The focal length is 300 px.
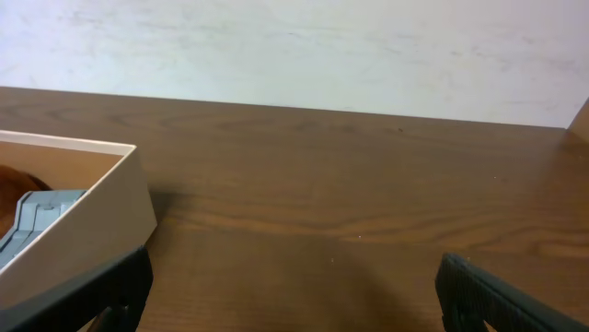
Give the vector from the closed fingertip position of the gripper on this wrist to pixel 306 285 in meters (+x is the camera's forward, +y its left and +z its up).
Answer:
(0.184, -0.014, -0.078)

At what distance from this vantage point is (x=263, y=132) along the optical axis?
51.8 centimetres

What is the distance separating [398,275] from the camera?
0.293 meters

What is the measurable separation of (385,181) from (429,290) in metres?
0.169

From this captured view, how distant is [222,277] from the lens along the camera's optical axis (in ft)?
0.918

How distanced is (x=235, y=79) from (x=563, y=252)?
549 millimetres

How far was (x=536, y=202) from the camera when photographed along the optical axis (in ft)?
1.318

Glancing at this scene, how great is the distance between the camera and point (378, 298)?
10.68 inches

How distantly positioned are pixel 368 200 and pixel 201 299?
22.9 centimetres

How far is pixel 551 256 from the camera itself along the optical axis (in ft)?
1.064

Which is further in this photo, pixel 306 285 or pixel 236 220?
pixel 236 220

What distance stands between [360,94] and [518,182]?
299 mm

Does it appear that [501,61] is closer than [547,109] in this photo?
Yes

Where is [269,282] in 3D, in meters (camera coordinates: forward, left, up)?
(0.278, 0.021, -0.110)

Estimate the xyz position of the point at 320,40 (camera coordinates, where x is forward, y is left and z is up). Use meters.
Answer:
(0.534, -0.052, 0.223)

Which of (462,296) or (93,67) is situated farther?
(93,67)

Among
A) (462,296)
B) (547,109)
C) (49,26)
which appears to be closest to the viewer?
(462,296)

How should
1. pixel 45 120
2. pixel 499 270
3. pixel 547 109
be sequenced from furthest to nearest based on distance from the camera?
pixel 547 109 → pixel 45 120 → pixel 499 270

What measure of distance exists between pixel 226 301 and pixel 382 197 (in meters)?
0.232

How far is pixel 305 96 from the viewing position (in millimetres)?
594

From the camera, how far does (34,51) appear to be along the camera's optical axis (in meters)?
0.569

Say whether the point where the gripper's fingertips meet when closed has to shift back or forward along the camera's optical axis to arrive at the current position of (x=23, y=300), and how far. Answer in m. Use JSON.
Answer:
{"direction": "forward", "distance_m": 0.073}

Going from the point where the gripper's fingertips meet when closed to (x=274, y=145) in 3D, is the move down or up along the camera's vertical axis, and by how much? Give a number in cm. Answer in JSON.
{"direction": "up", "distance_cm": 6.7}

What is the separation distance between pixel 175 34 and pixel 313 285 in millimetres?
491

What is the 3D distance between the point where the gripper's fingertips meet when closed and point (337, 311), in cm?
19.2

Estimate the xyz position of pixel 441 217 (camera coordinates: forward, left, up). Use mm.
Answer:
(366, -184, -64)

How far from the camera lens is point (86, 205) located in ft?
0.685
